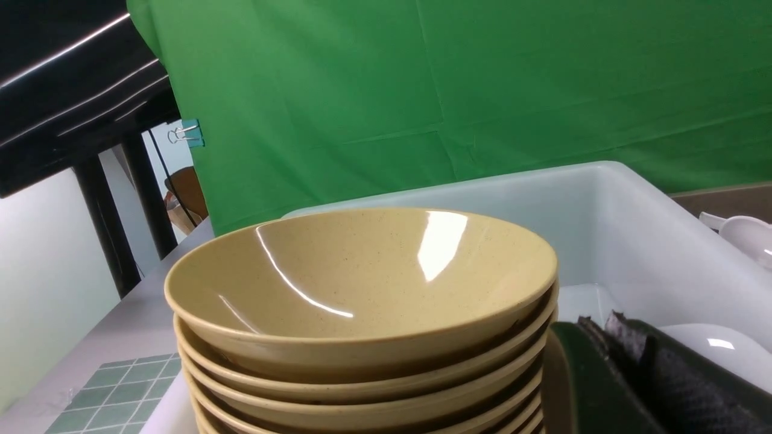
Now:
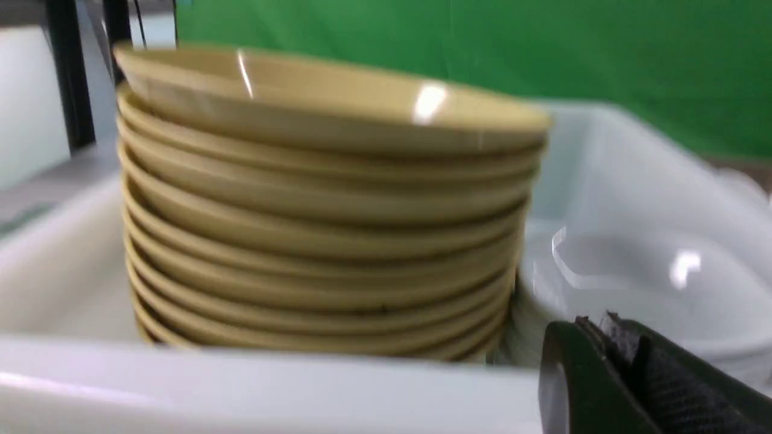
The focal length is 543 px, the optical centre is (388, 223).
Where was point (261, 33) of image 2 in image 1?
[272, 164]
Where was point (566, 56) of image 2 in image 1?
[557, 122]
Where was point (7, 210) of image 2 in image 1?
[77, 377]
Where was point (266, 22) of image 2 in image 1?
[275, 154]
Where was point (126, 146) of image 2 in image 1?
[194, 374]
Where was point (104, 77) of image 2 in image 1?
[133, 210]
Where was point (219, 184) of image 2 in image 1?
[283, 414]
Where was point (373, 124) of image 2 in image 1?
[404, 346]
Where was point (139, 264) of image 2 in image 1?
out of view
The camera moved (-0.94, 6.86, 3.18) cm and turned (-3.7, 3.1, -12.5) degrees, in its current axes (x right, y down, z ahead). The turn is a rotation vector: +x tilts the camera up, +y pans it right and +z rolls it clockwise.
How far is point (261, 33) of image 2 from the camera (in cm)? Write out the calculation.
Same point in image 1: (272, 164)
Lens distortion: small
Without the rotation = (272, 164) rotated by (3.7, -3.1, 12.5) degrees = (260, 100)
Parallax in y = 100 - 33 = 67 px
Pixels from centre = 100 - 223 = -123 px
Depth = (focal length * move down - pixels from centre * move ahead) / parallax = (543 * 6.86 - (-123) * 3.18) / 67 = (3724.98 - (-391.14)) / 67 = 4116.12 / 67 = 61.4 cm
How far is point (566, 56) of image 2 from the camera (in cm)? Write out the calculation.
Same point in image 1: (557, 122)
Lens distortion: small
Without the rotation = (557, 122) rotated by (3.7, -3.1, 12.5) degrees = (549, 123)
Parallax in y = 123 - 56 = 67 px
Pixels from centre = 123 - 223 = -100 px
Depth = (focal length * move down - pixels from centre * move ahead) / parallax = (543 * 6.86 - (-100) * 3.18) / 67 = (3724.98 - (-318)) / 67 = 4042.98 / 67 = 60.3 cm
